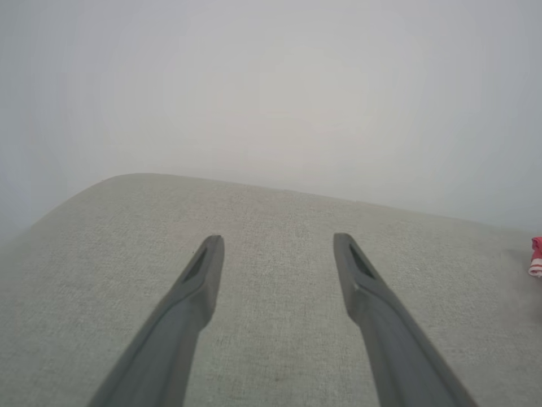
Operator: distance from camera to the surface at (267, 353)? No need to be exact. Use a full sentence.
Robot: The depth of the surface at (267, 353) is 20 cm.
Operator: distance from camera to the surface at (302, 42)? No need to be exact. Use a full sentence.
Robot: The depth of the surface at (302, 42) is 47 cm.
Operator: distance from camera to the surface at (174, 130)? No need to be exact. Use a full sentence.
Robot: The depth of the surface at (174, 130) is 58 cm.
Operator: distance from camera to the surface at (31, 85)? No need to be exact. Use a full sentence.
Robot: The depth of the surface at (31, 85) is 55 cm.
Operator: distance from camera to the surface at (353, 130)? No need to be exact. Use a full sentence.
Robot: The depth of the surface at (353, 130) is 55 cm.
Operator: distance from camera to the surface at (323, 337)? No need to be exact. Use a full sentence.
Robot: The depth of the surface at (323, 337) is 22 cm.
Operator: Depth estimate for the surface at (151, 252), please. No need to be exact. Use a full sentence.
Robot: Along the camera's viewing axis, the surface at (151, 252) is 28 cm out.
